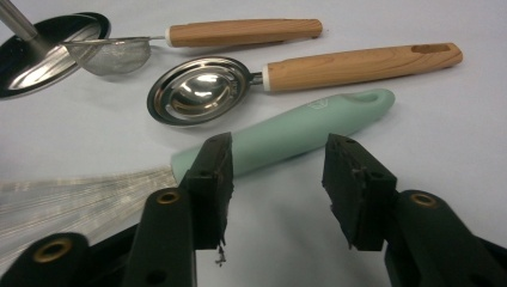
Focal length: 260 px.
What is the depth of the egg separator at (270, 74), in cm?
17.2
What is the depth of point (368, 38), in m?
0.197
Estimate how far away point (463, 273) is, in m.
0.046
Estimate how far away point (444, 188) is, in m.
0.125
